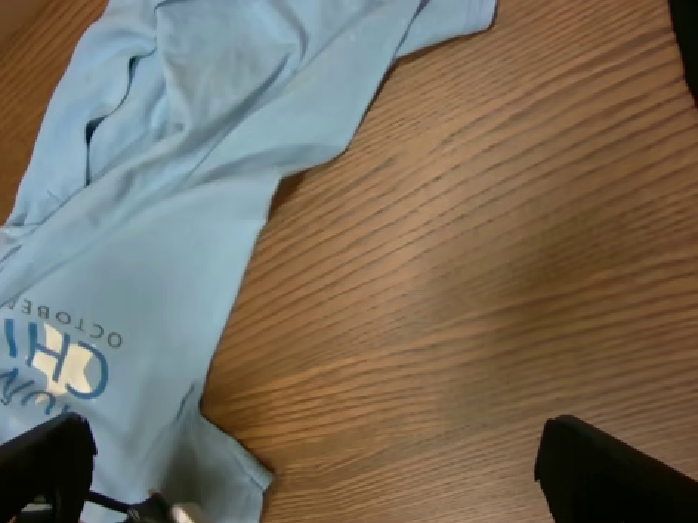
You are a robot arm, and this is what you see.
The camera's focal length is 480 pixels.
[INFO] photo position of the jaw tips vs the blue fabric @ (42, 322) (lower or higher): lower
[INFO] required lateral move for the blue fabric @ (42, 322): left
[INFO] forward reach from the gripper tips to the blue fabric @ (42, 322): 31.8 centimeters
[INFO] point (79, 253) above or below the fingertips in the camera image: above
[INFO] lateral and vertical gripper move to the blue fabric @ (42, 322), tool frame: 26.4 centimeters to the left; 17.0 centimeters down
